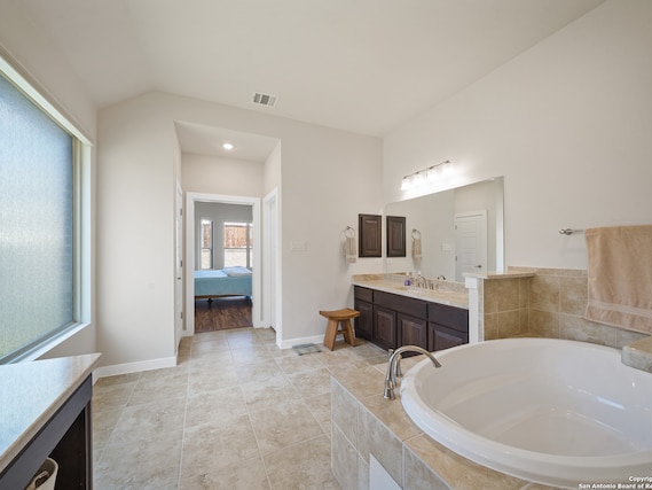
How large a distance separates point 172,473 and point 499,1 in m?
3.47

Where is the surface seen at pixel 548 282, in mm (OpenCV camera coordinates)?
(1666, 287, 2087)

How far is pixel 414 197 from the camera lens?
3316 millimetres

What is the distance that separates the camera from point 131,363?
96.4 inches

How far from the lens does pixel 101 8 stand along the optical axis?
1566mm

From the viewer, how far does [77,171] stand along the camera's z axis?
7.11 feet

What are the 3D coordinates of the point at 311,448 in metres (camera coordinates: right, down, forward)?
(-0.10, 1.25, 1.61)

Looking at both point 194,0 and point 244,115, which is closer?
point 194,0

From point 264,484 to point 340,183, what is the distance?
3.04 metres

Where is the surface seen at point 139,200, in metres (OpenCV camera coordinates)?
(-1.87, -0.44, 2.48)

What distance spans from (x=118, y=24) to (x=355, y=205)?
2.81 meters

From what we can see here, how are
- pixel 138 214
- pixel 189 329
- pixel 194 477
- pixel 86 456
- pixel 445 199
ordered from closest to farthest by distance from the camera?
pixel 86 456, pixel 194 477, pixel 138 214, pixel 445 199, pixel 189 329

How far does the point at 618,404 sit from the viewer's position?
154 centimetres

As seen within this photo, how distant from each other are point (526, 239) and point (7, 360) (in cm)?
357

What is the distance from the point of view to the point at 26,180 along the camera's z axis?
5.06ft

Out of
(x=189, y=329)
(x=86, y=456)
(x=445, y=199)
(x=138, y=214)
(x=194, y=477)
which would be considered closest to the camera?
(x=86, y=456)

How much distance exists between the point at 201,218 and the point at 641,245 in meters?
7.80

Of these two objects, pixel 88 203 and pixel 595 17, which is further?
pixel 88 203

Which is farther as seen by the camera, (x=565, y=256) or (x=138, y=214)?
(x=138, y=214)

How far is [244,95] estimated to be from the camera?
8.97 feet

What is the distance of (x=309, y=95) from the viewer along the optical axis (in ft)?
9.09

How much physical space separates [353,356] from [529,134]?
8.58 ft

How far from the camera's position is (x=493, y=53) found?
224 cm
